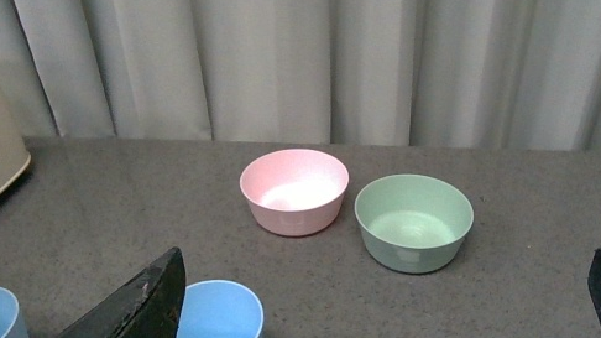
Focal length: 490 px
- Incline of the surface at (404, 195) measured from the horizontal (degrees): 64 deg
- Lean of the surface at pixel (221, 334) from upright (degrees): 11 deg
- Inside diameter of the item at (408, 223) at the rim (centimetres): 11.4 cm
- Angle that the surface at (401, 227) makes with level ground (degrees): 10 deg
